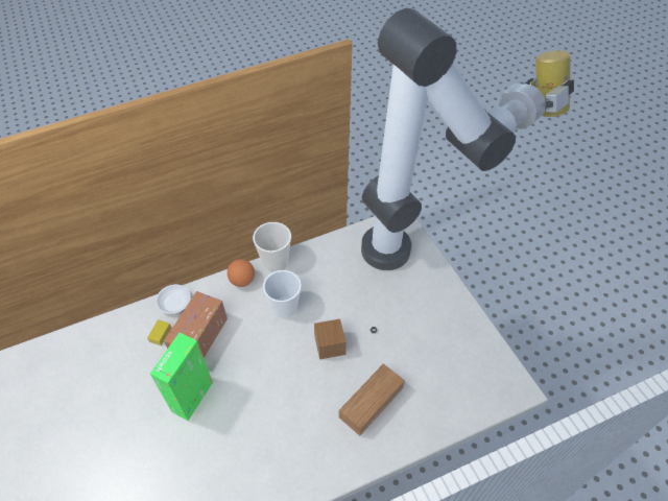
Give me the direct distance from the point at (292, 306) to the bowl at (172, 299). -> 0.28 metres.
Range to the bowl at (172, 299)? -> 1.28 metres.
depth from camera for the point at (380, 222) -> 1.24 metres.
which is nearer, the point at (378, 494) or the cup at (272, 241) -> The cup at (272, 241).
